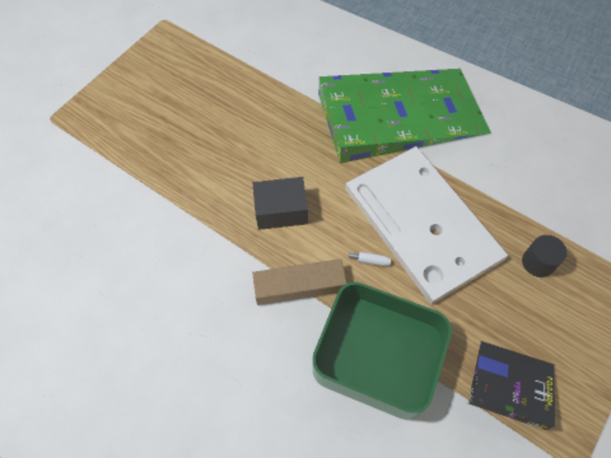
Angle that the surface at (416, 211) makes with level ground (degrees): 0
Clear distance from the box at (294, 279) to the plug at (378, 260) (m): 0.01
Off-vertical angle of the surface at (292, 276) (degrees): 90
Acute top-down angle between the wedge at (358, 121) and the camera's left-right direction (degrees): 13
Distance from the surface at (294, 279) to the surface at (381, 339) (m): 0.10
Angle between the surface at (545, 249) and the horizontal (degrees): 0
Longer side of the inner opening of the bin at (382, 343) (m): 0.10
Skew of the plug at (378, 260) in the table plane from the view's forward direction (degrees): 78
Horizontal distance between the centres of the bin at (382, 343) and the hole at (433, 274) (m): 0.10
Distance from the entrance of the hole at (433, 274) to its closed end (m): 0.01
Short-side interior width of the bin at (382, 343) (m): 0.09
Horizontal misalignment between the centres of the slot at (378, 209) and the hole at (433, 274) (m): 0.09
